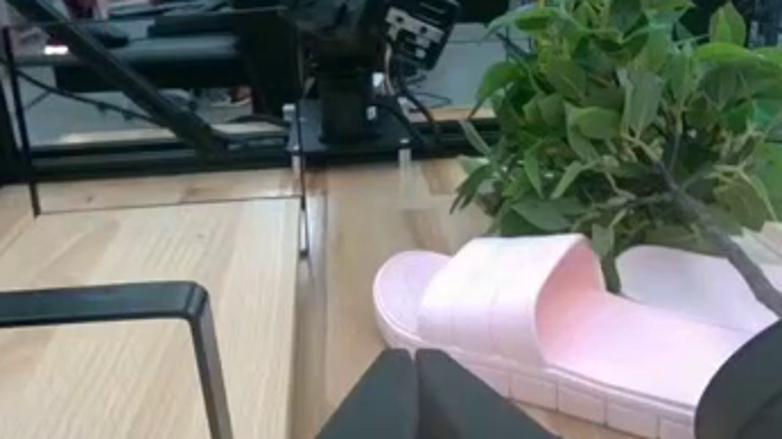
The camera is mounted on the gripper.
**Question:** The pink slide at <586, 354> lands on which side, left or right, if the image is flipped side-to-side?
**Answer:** Left.

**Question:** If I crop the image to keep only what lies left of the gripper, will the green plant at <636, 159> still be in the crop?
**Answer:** No.

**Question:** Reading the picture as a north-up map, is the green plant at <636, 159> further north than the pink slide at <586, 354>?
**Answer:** Yes.

